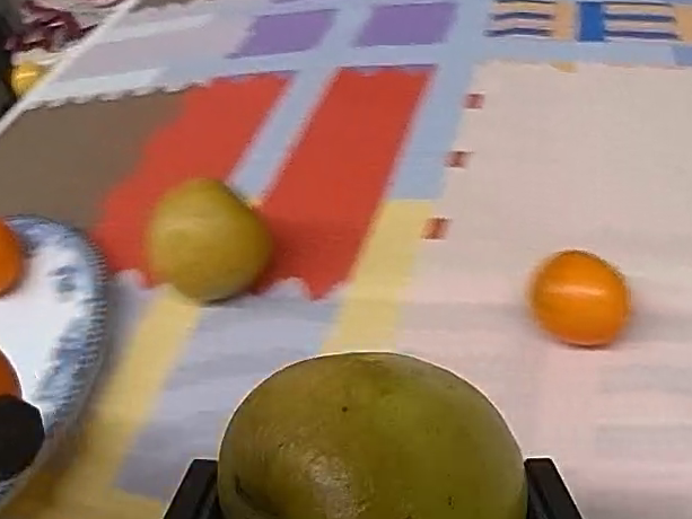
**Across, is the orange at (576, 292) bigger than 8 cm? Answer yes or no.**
no

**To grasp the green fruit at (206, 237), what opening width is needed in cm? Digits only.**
4.9

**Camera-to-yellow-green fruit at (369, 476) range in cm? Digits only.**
8.9

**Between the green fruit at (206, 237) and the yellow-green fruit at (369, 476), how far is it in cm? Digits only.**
18.5

